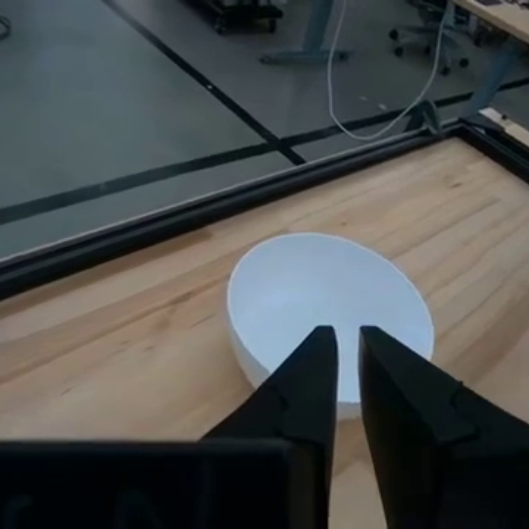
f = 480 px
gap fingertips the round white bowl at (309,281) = 30.1 centimetres
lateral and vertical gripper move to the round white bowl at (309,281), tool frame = left 1.0 centimetres, down 9.5 centimetres
